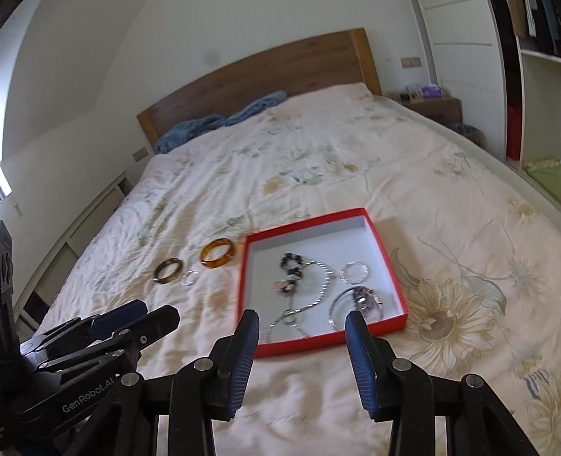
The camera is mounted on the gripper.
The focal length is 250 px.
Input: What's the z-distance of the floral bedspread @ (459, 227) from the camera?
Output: about 312 millimetres
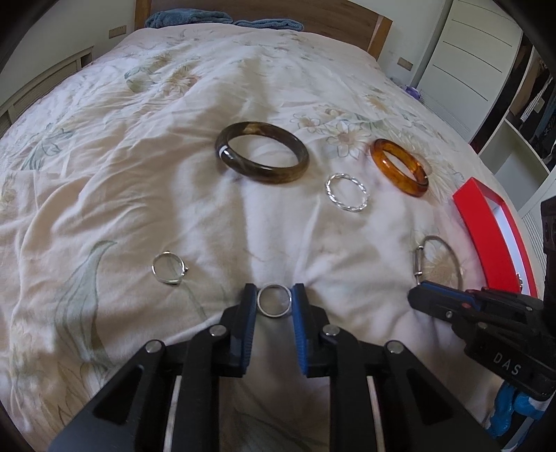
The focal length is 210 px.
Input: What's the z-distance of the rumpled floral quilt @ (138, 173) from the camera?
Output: about 113 millimetres
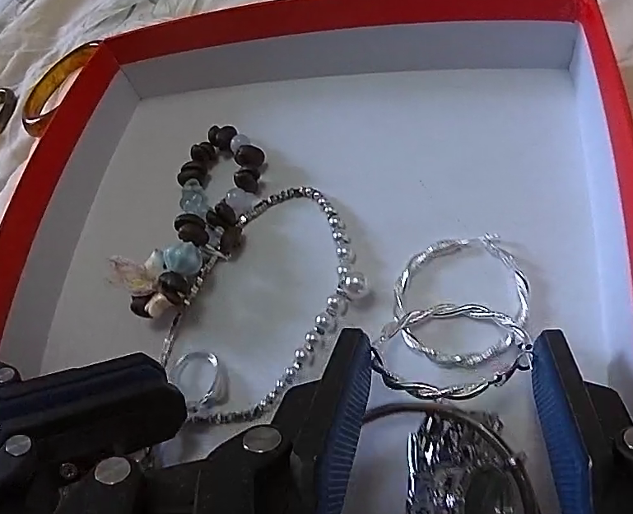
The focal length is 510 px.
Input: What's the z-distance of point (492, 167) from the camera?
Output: about 155 millimetres
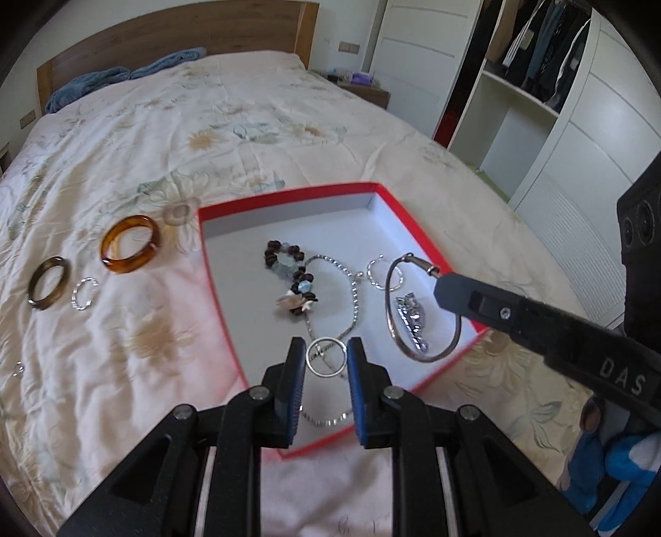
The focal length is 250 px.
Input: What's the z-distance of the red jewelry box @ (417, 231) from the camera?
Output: about 252 millimetres
